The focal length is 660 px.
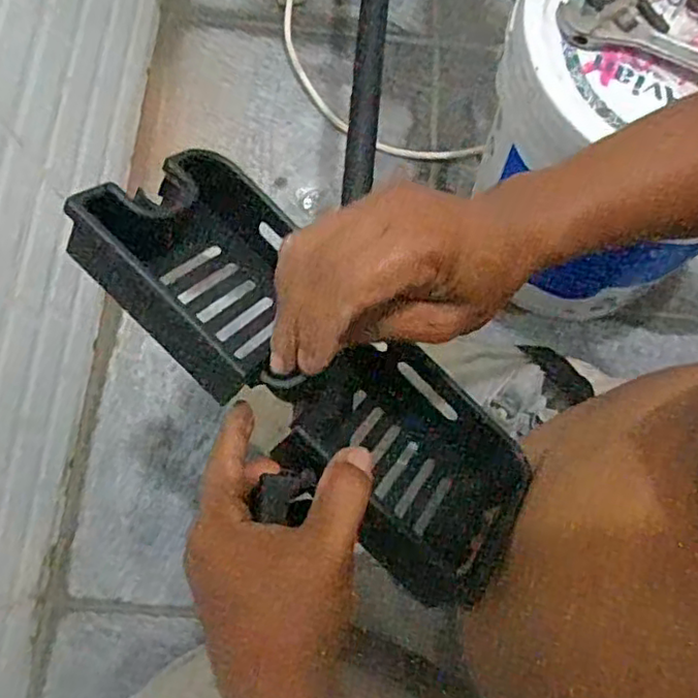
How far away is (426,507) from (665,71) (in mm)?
434

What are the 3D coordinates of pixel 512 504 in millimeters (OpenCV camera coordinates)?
(95, 90, 382)

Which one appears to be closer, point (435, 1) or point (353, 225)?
point (353, 225)

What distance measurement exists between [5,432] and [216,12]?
0.65 m

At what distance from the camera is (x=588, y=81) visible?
552 mm

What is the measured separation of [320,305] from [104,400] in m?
0.57

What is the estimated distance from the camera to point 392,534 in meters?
0.36

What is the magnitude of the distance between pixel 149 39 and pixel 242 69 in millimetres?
126

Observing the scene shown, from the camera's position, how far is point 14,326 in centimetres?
60.2

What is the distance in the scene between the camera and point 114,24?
2.545 ft

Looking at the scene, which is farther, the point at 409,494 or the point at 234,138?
the point at 234,138

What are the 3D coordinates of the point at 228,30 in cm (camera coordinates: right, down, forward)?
(-16.9, -44.7, 92.5)

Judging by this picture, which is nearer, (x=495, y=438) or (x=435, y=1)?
(x=495, y=438)

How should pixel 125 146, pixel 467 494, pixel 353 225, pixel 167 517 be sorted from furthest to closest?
pixel 125 146 → pixel 167 517 → pixel 467 494 → pixel 353 225

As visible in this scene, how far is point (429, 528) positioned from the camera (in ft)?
1.22

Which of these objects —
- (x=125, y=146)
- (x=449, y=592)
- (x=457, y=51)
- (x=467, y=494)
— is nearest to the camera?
(x=449, y=592)

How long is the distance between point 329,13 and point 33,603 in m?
0.85

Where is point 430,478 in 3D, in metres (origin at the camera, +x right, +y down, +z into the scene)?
(0.048, 0.077, 0.390)

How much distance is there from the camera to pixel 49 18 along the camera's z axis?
613 mm

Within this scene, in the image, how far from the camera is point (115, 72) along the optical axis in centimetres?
77.5

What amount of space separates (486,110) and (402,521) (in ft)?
2.37

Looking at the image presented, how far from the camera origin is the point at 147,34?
2.871 feet

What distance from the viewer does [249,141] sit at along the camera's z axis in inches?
34.73
